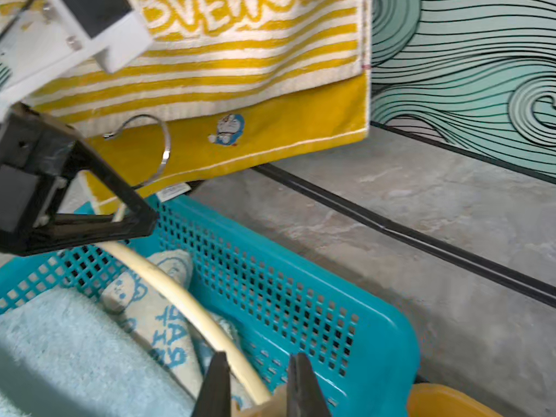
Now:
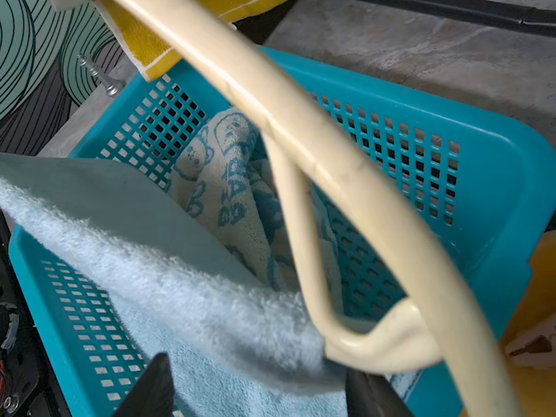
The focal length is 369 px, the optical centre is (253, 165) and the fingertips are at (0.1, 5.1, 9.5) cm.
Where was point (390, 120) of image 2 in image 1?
[311, 290]
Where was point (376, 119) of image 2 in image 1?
[301, 287]
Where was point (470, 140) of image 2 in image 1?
[366, 316]
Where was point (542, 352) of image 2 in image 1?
out of view
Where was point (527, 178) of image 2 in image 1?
[400, 351]
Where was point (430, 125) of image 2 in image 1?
[339, 299]
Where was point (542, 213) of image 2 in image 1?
[409, 380]
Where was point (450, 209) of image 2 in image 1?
[344, 364]
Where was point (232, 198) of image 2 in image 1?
[172, 342]
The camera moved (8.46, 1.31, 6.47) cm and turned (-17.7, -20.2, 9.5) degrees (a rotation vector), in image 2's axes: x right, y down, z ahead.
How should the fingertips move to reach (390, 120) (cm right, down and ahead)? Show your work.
Match in image 1: (311, 290)
Lens distortion: small
With the camera's turn undone = (311, 290) rotated by (17.7, 20.2, -9.5) degrees = (464, 156)
Disparity in x = 464 − 390 = 74 px
Pixels from centre = 464 − 253 = 211 px
Depth = (focal length × move right − pixels from centre × move ahead) ÷ disparity = (369 × 8.46 − 211 × 6.47) ÷ 74 = (3121.74 − 1365.17) ÷ 74 = 1756.57 ÷ 74 = 23.7 cm
Right of the camera ≈ 8.7 cm
Down from the camera ≈ -2.7 cm
From the fingertips = (right, down, depth) − fingertips = (8.7, -2.7, 23.7) − (0.1, 5.1, 9.5) = (8.6, -7.8, 14.2) cm
Between the fingers? no
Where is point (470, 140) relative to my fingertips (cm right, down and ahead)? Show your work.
Match in image 1: (366, 316)
Lens distortion: small
With the camera's turn undone = (366, 316) rotated by (17.7, 20.2, -9.5) degrees = (536, 176)
Disparity in x = 536 − 470 = 66 px
Pixels from centre = 536 − 253 = 283 px
Depth = (focal length × move right − pixels from centre × move ahead) ÷ disparity = (369 × 8.46 − 283 × 6.47) ÷ 66 = (3121.74 − 1831.01) ÷ 66 = 1290.73 ÷ 66 = 19.6 cm
Right of the camera = (x − centre x) × depth ÷ focal length = (470 − 253) × 19.6 ÷ 369 = 11.5 cm
Down from the camera = (y − centre y) × depth ÷ focal length = (140 − 165) × 19.6 ÷ 369 = -1.3 cm
From the fingertips = (right, down, depth) − fingertips = (11.5, -1.3, 19.6) − (0.1, 5.1, 9.5) = (11.4, -6.4, 10.1) cm
Between the fingers? no
